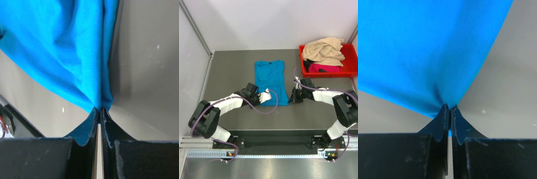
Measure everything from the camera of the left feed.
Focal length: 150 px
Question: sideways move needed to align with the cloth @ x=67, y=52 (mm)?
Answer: Left 37 millimeters

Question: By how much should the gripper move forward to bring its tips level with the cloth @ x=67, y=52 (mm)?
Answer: 55 millimeters

